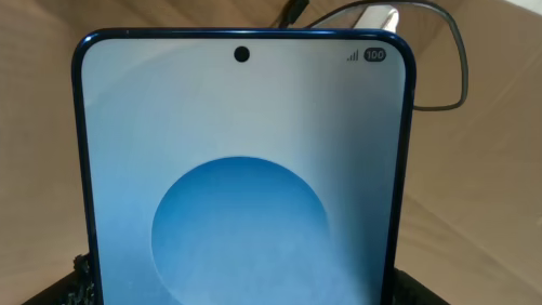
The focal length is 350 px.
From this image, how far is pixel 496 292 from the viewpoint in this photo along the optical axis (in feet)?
2.344

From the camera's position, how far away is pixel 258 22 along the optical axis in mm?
256

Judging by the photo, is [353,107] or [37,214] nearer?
[353,107]

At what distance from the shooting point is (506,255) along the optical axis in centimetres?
71.0

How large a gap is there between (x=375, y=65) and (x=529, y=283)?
0.817 meters

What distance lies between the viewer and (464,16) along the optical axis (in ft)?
2.513

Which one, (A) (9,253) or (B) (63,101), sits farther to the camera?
(A) (9,253)

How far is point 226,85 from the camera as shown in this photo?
7.6cm

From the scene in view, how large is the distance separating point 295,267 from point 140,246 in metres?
0.038

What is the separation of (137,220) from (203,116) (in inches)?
1.15

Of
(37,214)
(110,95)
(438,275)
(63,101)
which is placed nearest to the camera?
(110,95)

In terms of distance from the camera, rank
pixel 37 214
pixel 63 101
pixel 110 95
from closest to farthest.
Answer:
pixel 110 95
pixel 63 101
pixel 37 214

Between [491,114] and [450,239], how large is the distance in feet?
0.876

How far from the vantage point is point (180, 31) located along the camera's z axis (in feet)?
0.238

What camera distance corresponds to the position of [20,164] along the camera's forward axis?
0.558ft

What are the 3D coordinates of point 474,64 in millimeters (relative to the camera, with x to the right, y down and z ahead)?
(412, -179, 752)

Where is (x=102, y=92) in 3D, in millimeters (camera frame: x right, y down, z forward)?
(-36, -13, 73)

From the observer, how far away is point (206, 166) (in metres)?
0.079

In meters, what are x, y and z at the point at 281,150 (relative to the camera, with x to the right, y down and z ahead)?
(0.002, 0.000, 0.080)

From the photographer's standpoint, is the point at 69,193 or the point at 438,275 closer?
the point at 69,193

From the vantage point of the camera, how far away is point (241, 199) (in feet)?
0.268

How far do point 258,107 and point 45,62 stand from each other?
12.5 centimetres

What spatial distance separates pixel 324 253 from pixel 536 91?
79.8cm
